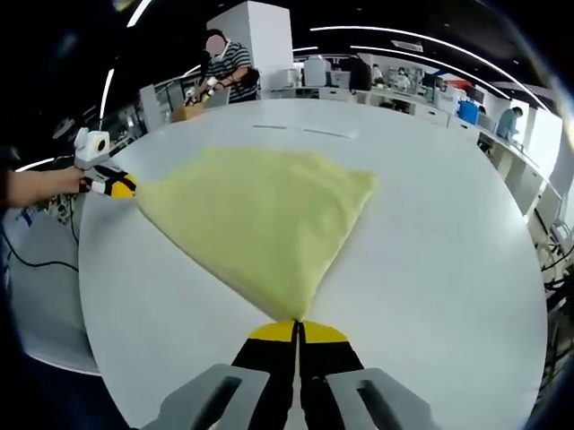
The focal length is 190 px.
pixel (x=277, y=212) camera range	18.4 centimeters
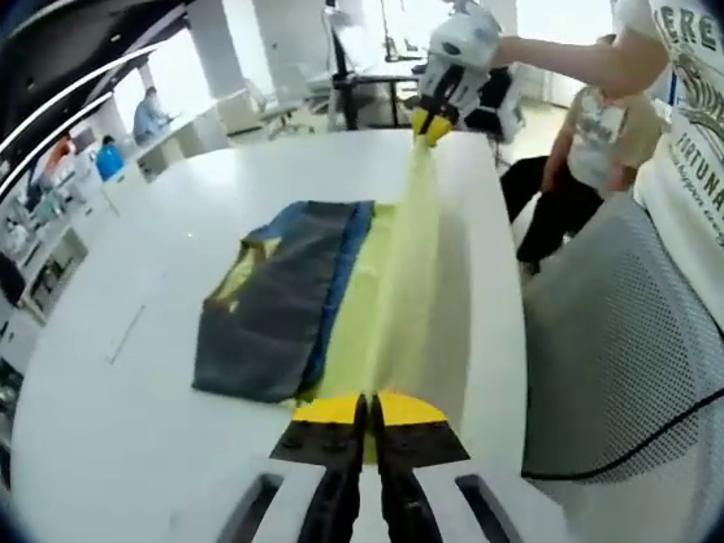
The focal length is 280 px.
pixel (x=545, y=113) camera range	276.0 centimeters
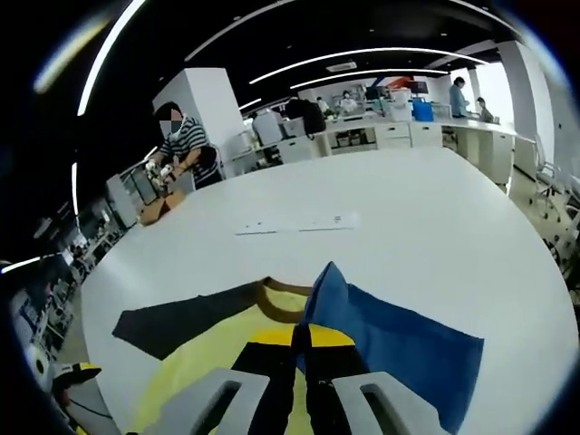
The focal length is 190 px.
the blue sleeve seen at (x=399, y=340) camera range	16.7 centimeters
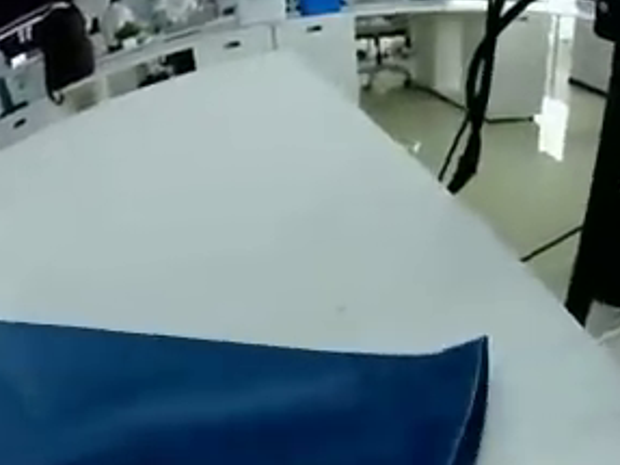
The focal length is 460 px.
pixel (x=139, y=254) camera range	29.1 centimeters
